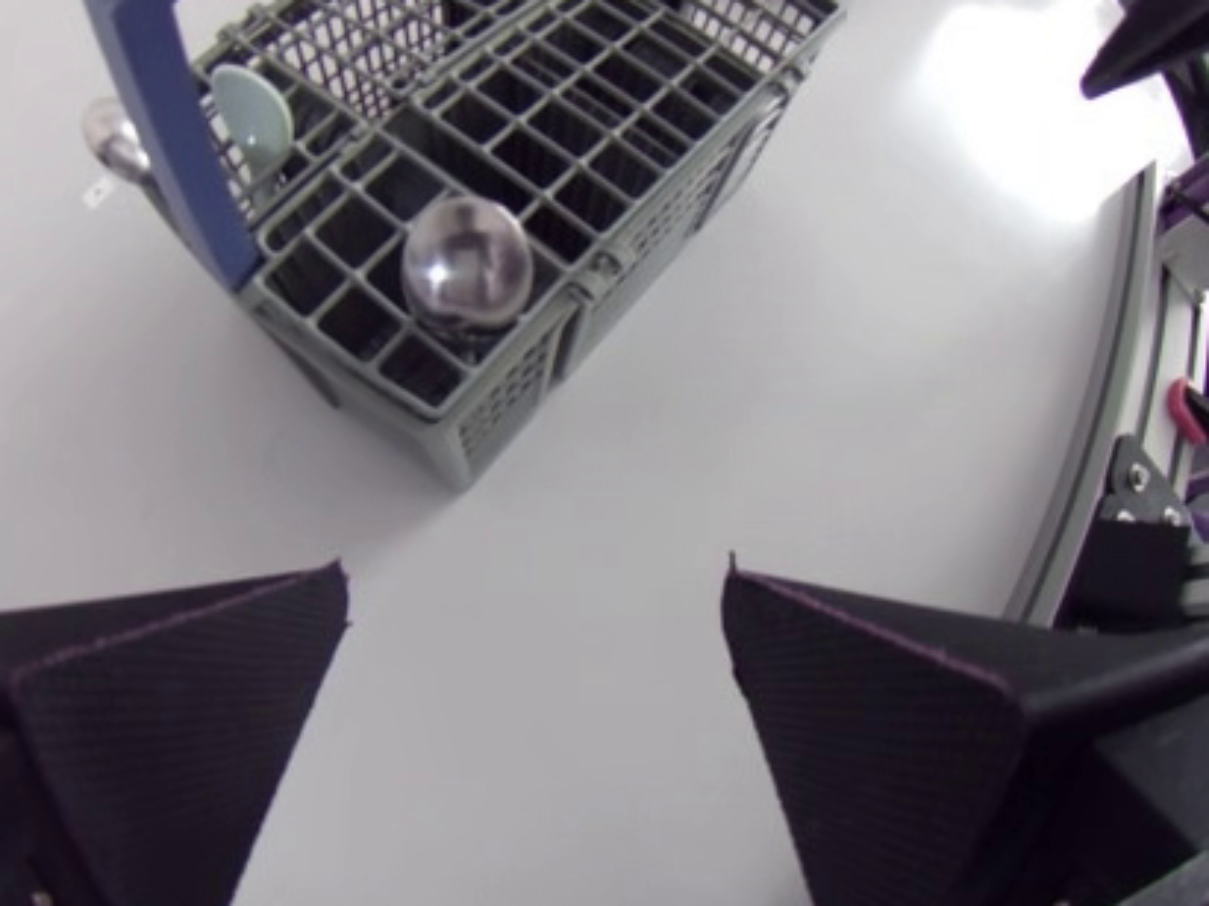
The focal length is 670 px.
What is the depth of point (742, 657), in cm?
9.7
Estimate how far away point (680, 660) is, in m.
0.252
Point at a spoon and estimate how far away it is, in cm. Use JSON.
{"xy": [466, 260], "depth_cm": 13.7}
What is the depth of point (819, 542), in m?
0.269
